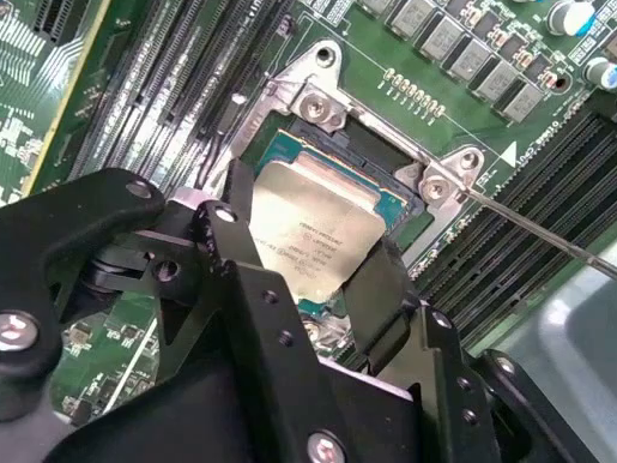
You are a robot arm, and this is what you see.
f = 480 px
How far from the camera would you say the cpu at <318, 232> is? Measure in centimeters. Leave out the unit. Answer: 14.6
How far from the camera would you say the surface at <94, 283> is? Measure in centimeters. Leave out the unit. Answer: 9.4
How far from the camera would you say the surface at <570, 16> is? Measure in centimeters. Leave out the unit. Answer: 13.0
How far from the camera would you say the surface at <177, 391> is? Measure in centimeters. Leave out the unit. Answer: 6.7
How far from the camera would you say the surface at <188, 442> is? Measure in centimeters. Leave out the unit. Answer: 6.0
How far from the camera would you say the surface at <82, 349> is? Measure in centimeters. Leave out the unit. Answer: 18.9
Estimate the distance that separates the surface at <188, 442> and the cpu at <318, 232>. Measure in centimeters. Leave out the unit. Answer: 9.2
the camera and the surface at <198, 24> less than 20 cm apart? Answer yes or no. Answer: Yes
